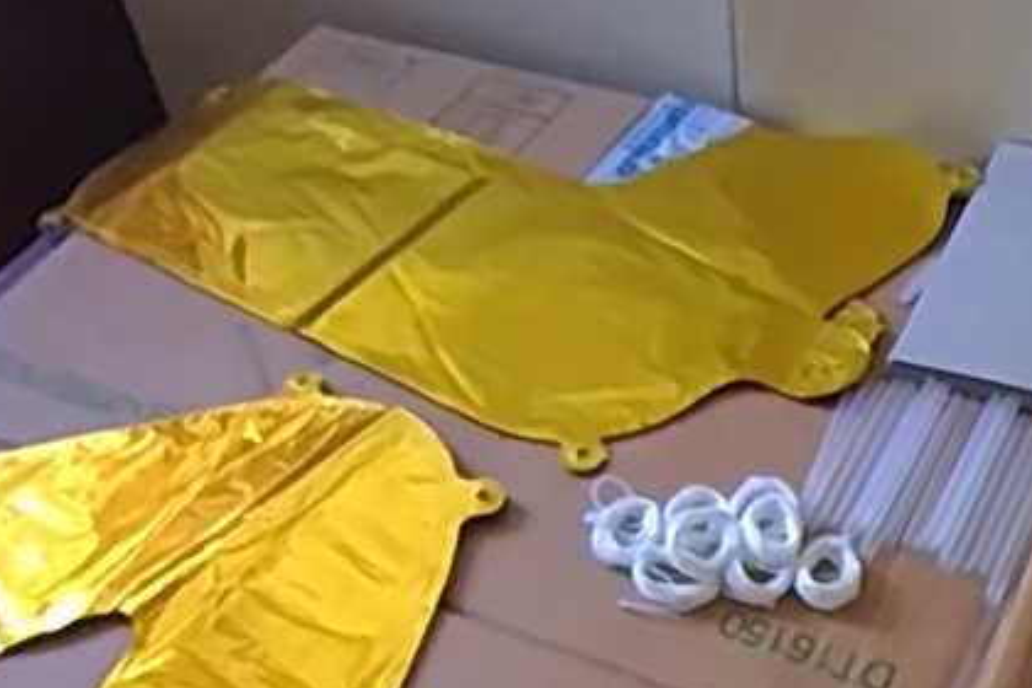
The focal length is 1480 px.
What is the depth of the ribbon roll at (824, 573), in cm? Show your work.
Edge pixels: (828, 534), (828, 613)
Real size ≈ 2.8 cm
Apparent size = 613 - 534 = 79 px
Distance = focal length · real size / apparent size = 1480 · 2.8 / 79 = 52.5 cm
